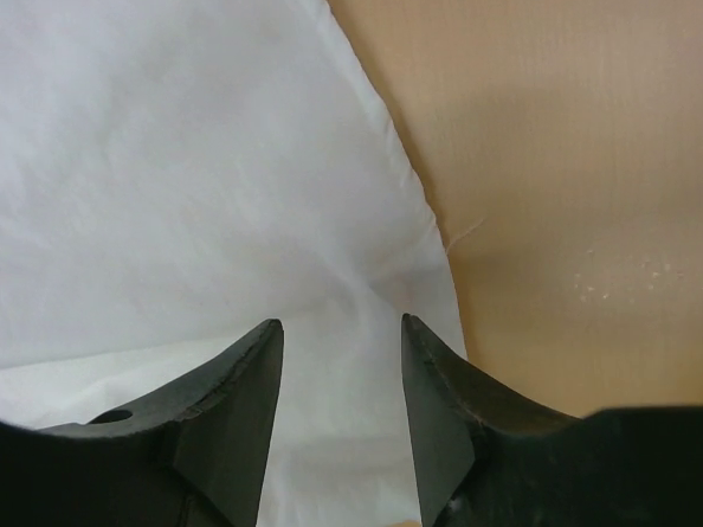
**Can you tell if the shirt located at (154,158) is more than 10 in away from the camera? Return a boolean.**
False

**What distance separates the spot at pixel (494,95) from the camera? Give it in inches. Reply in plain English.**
From the lens, the spot at pixel (494,95) is about 5.7 in away.

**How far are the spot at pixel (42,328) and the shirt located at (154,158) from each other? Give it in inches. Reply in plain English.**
The shirt located at (154,158) lies at a distance from the spot at pixel (42,328) of about 5.0 in.

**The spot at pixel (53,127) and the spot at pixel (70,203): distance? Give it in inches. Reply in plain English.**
A straight line from the spot at pixel (53,127) to the spot at pixel (70,203) would be 1.3 in long.

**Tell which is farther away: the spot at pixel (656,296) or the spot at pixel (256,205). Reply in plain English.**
Of the two, the spot at pixel (656,296) and the spot at pixel (256,205), the farther is the spot at pixel (256,205).

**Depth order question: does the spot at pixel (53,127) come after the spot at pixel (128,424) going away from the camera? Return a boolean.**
True

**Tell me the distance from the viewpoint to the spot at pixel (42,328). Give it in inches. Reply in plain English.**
The camera is separated from the spot at pixel (42,328) by 9.7 in.

